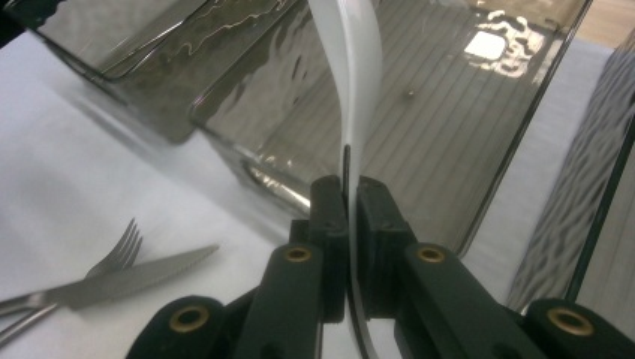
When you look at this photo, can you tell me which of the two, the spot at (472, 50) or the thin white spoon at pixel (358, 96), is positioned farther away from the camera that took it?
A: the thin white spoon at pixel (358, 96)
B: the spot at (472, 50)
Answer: B
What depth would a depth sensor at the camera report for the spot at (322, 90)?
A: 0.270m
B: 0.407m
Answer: A
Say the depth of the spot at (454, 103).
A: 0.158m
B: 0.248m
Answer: B
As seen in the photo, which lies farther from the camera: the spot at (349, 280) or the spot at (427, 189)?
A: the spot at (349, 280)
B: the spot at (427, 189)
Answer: B
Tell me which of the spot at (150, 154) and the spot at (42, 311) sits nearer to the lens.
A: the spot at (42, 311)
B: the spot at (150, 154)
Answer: A
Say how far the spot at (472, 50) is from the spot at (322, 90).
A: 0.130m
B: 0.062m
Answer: A
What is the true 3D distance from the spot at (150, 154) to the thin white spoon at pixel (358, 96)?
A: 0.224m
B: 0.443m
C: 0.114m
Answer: A
